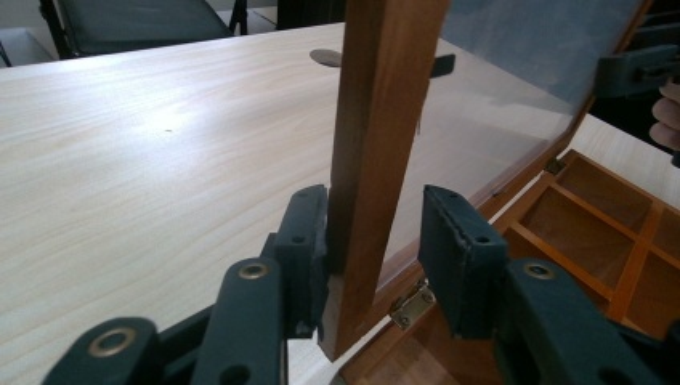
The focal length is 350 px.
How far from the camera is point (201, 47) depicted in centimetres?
37.4

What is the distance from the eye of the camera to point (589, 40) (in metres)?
0.180

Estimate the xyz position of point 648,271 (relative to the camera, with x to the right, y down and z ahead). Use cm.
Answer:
(18.3, 4.7, 20.5)

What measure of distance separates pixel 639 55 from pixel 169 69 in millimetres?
359

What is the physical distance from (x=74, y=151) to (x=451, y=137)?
0.246 m

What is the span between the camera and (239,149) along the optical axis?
26.9cm

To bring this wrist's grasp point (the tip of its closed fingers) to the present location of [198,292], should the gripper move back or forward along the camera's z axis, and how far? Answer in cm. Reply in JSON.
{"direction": "forward", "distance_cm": 6.8}

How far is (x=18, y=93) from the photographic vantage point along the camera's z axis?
10.30 inches

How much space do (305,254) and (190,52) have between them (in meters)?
0.363

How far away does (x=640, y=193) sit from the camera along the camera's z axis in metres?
0.235

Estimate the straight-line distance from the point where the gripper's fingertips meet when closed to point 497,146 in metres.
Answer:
0.094

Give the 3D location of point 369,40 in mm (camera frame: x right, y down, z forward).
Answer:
(5, -24, 55)

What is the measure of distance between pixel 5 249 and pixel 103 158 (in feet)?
0.256

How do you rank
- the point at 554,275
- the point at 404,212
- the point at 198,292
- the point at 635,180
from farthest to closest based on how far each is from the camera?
the point at 635,180 > the point at 198,292 > the point at 404,212 > the point at 554,275

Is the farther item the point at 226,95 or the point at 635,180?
the point at 635,180

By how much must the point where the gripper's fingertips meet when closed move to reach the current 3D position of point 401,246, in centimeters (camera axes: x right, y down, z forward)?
(1.1, 1.1, 0.4)

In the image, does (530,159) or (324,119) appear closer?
(530,159)

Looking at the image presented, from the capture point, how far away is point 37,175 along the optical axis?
213 millimetres

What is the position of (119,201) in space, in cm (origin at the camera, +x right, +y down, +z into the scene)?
(-13.5, 0.5, 21.2)

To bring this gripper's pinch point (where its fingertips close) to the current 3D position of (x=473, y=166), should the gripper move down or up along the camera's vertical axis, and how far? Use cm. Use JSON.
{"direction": "up", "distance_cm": 2.0}

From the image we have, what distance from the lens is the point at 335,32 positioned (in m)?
0.486

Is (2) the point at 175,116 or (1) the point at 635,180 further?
(1) the point at 635,180

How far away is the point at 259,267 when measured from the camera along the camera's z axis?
0.233 feet

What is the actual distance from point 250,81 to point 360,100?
0.314 metres

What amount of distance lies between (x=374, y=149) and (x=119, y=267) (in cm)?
17.6

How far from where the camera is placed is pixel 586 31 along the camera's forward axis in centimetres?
16.9

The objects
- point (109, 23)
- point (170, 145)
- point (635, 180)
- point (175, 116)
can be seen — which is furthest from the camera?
point (109, 23)
